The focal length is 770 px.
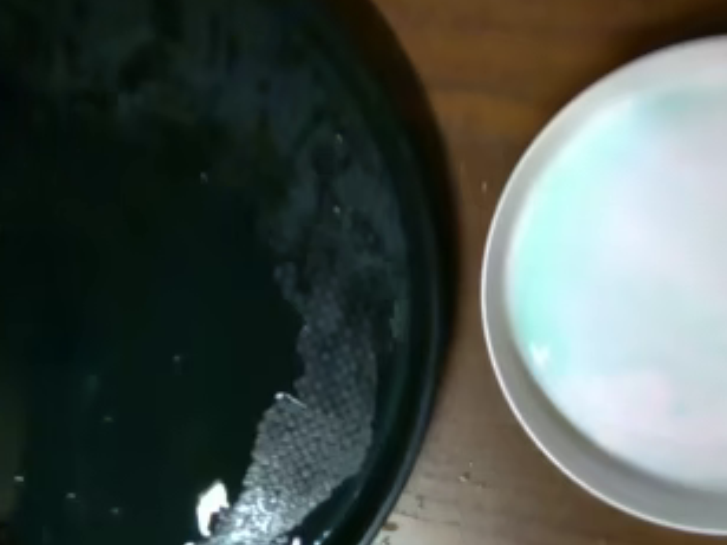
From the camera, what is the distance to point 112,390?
35.3 cm

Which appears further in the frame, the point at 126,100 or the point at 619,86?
the point at 126,100

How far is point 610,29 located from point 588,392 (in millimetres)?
149

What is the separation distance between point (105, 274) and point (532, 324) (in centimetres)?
19.2

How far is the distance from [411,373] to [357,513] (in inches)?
2.62

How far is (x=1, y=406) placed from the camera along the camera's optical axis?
0.364 meters

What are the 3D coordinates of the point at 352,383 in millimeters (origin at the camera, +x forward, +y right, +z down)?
(334, -4, 49)

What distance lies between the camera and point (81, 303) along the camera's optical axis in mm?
354

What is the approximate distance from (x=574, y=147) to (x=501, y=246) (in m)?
0.048

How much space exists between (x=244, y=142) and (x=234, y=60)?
0.035 meters

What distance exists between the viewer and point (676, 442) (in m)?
0.309

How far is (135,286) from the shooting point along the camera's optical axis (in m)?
0.349

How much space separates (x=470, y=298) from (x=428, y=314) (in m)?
0.021

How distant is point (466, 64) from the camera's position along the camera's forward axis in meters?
0.323

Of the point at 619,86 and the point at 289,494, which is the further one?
the point at 289,494

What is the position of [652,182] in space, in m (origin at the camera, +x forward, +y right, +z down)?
(0.307, 0.116, -0.036)

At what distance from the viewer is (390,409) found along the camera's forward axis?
0.329 metres

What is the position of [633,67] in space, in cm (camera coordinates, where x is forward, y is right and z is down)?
(28.1, 9.9, -7.5)

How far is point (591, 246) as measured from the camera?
1.025 ft

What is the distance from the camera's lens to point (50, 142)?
353 millimetres
